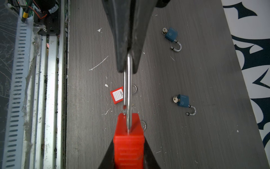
The red padlock at pixel x=128, y=152 has a depth from the camera of 6.2 cm.
